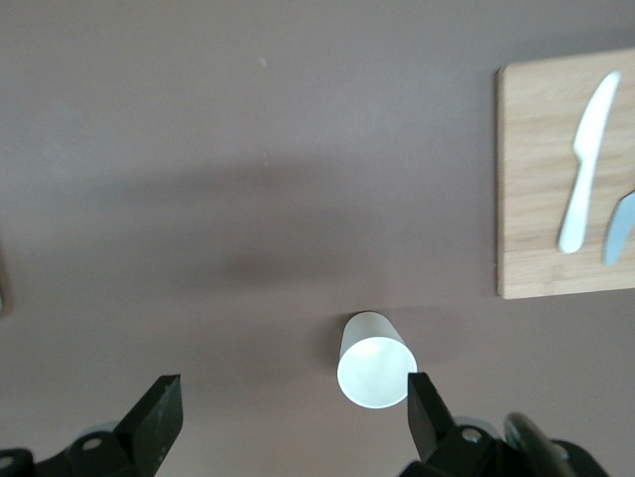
Operator: To make more packing room between the gripper and the white cup at column 375, row 365, which direction should the white cup at column 375, row 365 be pushed, as seen from the camera, left or right?
Robot: Right
Operator: Drag the wooden cutting board at column 546, row 94 horizontally toward the nearest side edge of the frame. Which of its sides is at the back, left or right?
Robot: Left
Operator: Swiping the white cup at column 375, row 365 toward the gripper: left or right, from the camera's view?
Robot: Left
